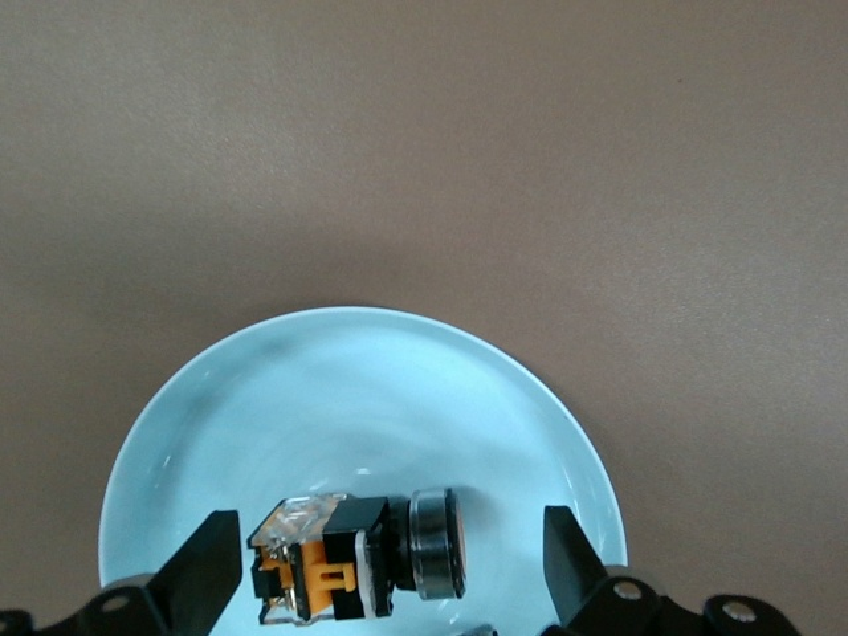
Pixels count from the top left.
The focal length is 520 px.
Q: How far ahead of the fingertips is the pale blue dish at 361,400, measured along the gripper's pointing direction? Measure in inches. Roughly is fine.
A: 1
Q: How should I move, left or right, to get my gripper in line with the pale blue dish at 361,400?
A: left
